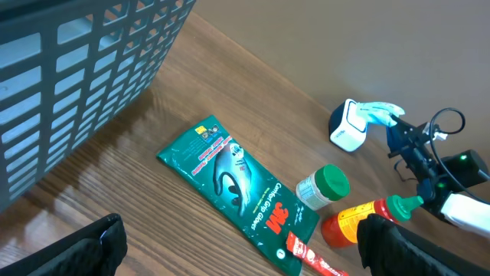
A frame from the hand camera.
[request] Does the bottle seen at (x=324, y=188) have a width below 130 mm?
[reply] yes
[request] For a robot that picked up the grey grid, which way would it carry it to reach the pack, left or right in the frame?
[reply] right
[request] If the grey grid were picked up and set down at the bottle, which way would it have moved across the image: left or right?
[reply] right
